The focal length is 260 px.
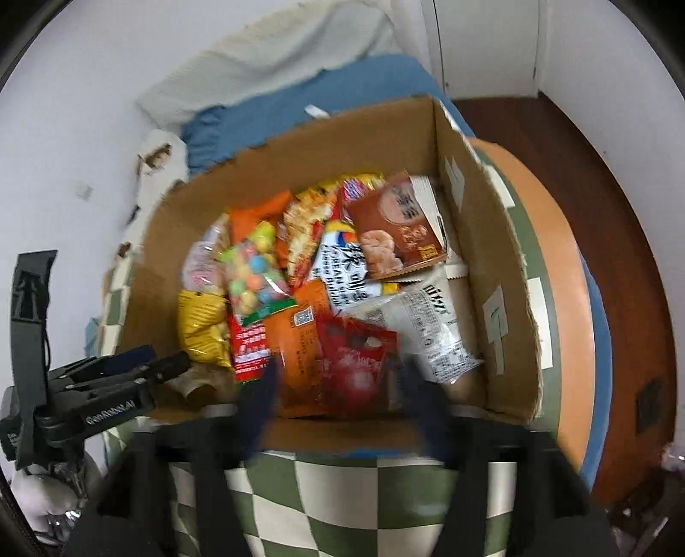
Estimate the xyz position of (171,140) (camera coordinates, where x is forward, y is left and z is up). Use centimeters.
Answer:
(102.0, 88.4, 77.0)

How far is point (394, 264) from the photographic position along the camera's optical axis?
199mm

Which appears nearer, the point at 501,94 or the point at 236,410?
the point at 236,410

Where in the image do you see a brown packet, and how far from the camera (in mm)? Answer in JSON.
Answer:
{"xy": [394, 232], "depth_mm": 204}

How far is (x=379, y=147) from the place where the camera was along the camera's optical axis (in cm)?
23.3

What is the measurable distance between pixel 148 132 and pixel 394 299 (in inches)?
67.24

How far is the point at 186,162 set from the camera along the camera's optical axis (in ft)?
3.401

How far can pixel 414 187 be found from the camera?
229mm

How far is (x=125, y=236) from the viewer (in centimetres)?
89.5

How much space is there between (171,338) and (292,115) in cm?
105.4

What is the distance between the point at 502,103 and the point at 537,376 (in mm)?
1849

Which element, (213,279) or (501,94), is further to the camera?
(501,94)

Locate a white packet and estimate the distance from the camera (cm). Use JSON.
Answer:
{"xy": [433, 334], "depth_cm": 17.8}

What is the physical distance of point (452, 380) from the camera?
0.589 ft

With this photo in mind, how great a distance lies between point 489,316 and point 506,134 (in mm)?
1476

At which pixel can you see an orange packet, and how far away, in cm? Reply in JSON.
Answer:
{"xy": [296, 360], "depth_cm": 21.6}

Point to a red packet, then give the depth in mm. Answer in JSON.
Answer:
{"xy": [355, 364], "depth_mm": 197}

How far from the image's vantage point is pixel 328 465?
0.210m

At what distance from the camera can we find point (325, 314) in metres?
0.217

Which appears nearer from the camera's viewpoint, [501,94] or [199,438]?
[199,438]

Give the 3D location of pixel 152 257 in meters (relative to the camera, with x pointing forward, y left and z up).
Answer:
(0.260, 0.225, 0.036)
